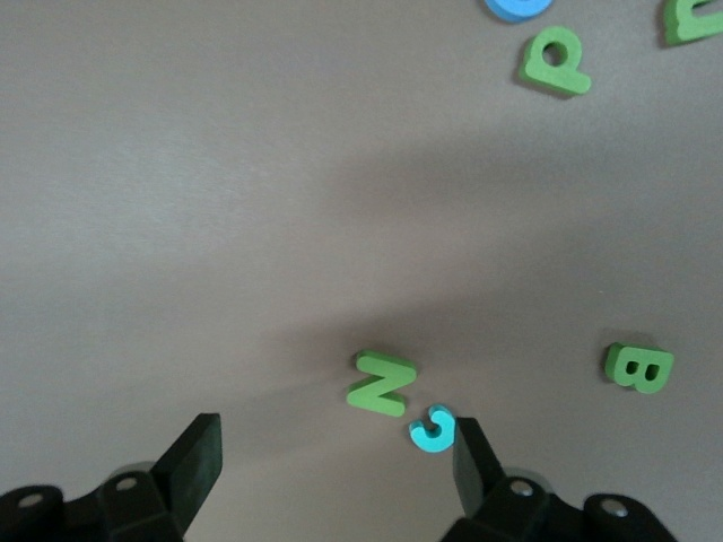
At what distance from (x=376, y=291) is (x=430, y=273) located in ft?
0.10

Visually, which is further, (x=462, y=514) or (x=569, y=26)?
(x=462, y=514)

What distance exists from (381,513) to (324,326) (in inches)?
4.68

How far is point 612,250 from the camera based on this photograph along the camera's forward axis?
22.6 centimetres

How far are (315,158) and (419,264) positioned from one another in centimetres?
7.4

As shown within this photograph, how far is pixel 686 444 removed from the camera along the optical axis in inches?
9.93

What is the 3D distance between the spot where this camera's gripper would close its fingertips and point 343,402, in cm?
7.5

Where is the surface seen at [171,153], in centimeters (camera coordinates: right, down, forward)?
(-9.3, -5.9, 20.8)

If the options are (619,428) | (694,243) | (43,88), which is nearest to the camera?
(43,88)

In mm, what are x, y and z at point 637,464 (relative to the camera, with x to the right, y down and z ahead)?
(160, 111, 254)

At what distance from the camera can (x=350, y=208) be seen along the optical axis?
0.22 metres

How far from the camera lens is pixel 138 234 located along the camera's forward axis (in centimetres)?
21.5

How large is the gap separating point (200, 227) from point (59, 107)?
0.272 ft

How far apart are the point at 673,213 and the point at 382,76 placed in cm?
16.4

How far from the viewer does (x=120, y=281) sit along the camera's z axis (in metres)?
0.22

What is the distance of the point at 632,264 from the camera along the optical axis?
22.8 centimetres

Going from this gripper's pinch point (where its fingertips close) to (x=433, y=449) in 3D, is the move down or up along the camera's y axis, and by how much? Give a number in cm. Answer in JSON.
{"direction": "down", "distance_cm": 3.2}

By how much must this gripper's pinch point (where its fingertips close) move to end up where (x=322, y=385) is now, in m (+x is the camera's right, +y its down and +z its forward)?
(-0.013, -0.003, 0.072)

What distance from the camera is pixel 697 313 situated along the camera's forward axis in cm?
23.5

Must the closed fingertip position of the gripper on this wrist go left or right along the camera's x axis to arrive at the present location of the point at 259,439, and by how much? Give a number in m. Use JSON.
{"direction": "left", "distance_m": 0.048}

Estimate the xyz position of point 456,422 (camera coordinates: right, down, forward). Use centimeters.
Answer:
(3.1, 4.9, 14.6)

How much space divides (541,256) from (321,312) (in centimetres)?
11.7

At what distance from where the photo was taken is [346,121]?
20.8 cm

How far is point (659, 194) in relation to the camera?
22.1 centimetres

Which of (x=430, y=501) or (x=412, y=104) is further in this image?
(x=430, y=501)

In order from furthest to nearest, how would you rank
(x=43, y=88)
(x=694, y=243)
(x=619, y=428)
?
(x=619, y=428) > (x=694, y=243) > (x=43, y=88)

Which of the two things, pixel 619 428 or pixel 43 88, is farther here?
pixel 619 428
